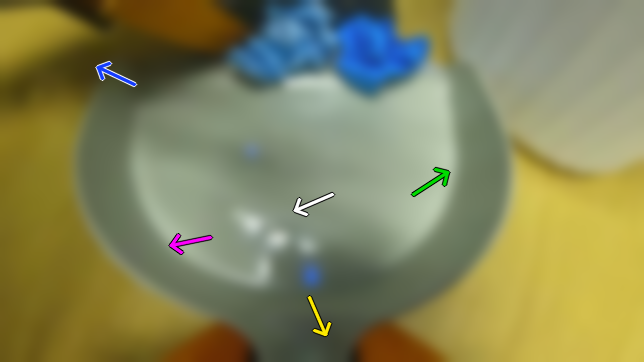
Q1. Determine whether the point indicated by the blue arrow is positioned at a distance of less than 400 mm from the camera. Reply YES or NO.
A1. YES.

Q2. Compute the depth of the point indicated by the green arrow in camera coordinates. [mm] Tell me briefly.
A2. Depth: 159 mm.

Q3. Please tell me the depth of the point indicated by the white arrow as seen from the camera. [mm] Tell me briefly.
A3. It's 146 mm away.

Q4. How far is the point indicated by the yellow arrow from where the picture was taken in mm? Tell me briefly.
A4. Approximately 107 mm.

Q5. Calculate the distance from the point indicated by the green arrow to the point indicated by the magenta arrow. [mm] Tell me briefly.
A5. 129 mm

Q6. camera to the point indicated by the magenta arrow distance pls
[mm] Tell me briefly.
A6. I'd estimate 133 mm.

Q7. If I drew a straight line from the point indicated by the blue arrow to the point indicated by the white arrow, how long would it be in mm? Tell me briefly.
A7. 180 mm or so.

